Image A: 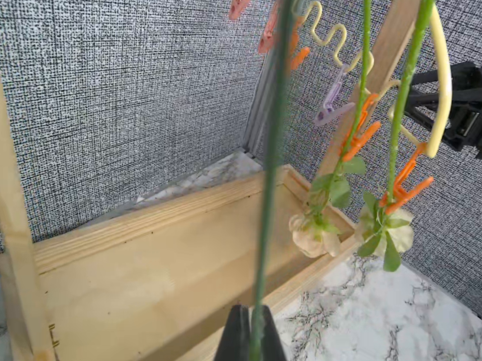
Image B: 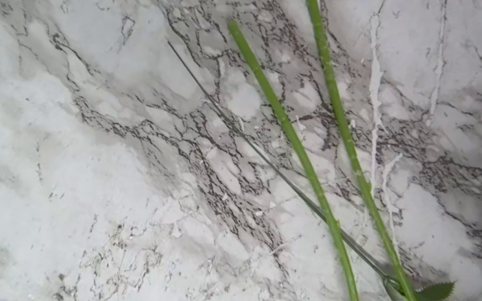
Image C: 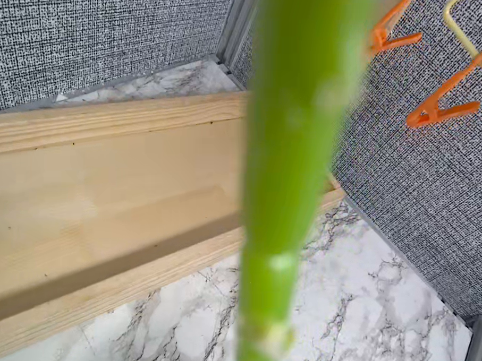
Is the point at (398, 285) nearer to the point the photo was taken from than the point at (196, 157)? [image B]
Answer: Nope.
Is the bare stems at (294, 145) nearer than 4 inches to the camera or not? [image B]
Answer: Nope.
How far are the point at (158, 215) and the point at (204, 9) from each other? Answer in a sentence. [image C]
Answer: They're about 15.2 inches apart.
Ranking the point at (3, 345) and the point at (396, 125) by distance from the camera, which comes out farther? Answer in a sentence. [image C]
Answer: The point at (396, 125), it's more distant.
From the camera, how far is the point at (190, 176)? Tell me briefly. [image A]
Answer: 25.7 inches or so.
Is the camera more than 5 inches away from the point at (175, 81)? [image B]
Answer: Yep.
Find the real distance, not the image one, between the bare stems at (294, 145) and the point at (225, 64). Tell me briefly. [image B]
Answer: Estimated: 2.5 inches.
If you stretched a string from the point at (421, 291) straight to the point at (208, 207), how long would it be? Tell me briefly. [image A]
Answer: Around 17.5 inches.
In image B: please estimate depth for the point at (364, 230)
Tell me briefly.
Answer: Around 10.8 inches.
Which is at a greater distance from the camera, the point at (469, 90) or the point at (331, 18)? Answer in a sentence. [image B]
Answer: The more distant is the point at (469, 90).
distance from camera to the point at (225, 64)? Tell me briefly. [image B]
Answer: Close to 9.2 inches.
